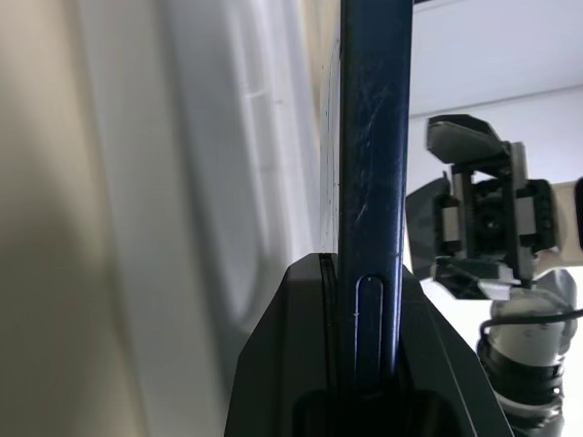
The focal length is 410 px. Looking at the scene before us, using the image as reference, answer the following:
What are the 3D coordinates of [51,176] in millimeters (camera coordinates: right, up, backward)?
(-57, 10, -97)

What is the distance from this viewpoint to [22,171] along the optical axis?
0.090 metres

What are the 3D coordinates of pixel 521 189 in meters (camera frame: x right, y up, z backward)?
(0.120, 0.015, -0.206)

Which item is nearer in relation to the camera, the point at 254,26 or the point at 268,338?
the point at 268,338

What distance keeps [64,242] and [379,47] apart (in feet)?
0.271

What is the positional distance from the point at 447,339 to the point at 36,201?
9.2 cm

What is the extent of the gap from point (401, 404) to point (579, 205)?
0.642ft

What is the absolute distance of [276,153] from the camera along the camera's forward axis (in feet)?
0.781

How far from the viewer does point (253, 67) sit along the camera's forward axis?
0.224 m

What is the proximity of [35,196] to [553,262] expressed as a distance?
23.3 centimetres

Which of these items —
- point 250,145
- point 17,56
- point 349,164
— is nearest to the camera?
point 349,164

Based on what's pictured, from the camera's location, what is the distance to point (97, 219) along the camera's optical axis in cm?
10.7

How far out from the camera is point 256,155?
0.216 metres

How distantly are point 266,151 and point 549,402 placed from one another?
294 millimetres

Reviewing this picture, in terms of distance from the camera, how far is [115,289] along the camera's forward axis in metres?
0.108

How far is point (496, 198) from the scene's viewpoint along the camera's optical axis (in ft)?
0.707

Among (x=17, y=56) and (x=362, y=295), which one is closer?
(x=362, y=295)

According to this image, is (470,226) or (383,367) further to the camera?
(470,226)

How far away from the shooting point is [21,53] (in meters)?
0.093

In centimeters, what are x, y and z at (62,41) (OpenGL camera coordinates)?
(-5.8, 4.5, -10.4)

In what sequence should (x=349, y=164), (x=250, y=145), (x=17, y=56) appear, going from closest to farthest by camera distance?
1. (x=349, y=164)
2. (x=17, y=56)
3. (x=250, y=145)

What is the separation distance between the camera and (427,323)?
0.070 meters

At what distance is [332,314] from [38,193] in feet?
0.238
